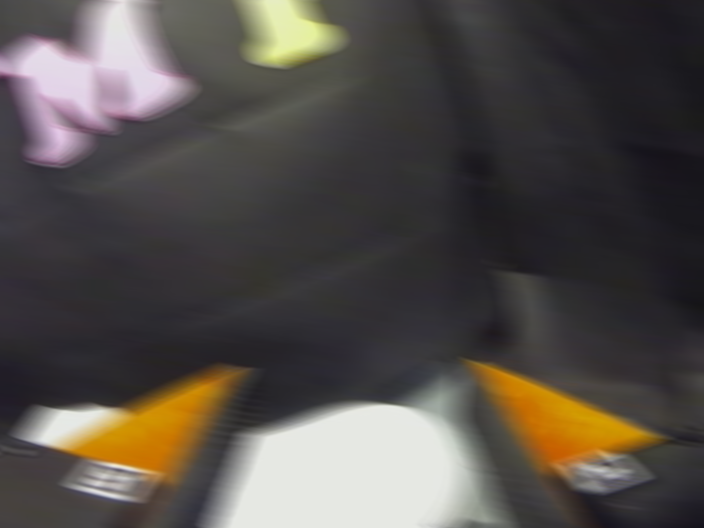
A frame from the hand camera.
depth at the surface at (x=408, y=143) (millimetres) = 904
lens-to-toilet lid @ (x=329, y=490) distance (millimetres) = 521
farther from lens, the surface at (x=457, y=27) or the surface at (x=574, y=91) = surface at (x=457, y=27)
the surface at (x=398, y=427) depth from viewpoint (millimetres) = 591
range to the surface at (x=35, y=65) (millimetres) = 651
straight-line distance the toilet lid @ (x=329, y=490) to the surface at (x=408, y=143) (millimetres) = 776
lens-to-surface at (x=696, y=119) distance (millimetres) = 458
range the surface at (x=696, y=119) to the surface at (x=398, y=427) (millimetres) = 682
